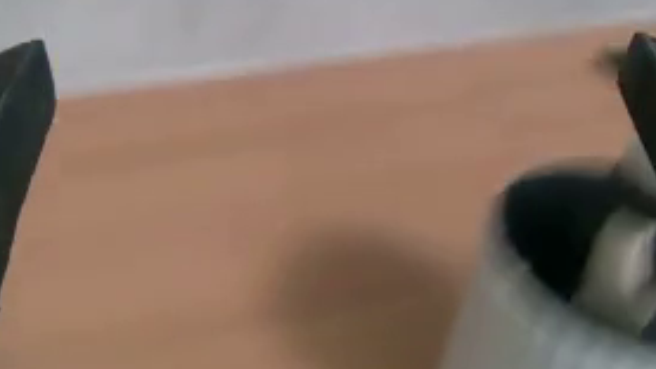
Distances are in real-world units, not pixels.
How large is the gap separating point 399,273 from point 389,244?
3.3cm

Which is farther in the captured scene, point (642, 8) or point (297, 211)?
point (642, 8)

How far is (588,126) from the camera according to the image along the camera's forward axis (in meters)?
0.88

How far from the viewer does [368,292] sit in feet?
2.11

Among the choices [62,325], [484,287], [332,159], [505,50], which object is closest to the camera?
[484,287]

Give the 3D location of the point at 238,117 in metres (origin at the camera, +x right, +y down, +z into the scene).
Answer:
(-0.095, -0.072, 0.801)

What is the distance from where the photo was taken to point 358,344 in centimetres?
60.3

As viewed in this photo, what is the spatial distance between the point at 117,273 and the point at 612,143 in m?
0.55

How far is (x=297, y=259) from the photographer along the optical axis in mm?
659

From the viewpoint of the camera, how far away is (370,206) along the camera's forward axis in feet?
2.37

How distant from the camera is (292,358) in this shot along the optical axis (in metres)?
0.58

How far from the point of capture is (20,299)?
0.59 metres

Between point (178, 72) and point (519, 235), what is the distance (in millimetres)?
509

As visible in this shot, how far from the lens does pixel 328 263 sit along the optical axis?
662mm

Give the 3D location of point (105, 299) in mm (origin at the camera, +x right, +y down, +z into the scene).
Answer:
(-173, 88, 599)

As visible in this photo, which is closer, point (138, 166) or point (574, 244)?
point (574, 244)

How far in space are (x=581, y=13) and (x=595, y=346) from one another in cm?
78.8

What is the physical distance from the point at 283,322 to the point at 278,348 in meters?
0.03

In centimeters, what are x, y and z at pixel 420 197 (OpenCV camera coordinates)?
(8.5, 1.0, 73.9)

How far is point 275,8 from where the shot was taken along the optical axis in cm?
88.8

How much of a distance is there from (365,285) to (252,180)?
154 millimetres

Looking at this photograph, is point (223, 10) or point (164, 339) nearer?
point (164, 339)

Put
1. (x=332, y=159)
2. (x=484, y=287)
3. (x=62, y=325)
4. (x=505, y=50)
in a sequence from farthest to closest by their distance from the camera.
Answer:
(x=505, y=50) > (x=332, y=159) > (x=62, y=325) > (x=484, y=287)
